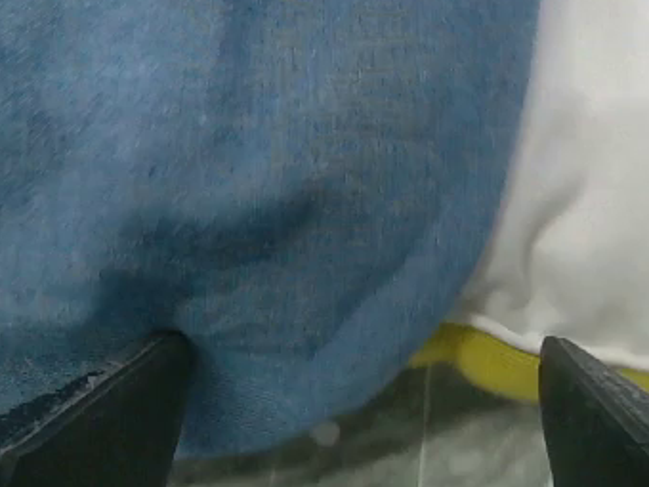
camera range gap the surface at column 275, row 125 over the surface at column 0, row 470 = 0.037 m
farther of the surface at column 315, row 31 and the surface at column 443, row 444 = The surface at column 443, row 444
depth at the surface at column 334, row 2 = 0.123 m
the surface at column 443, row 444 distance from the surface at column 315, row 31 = 0.123 m
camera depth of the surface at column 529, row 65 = 0.128 m
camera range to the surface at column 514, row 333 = 0.145 m
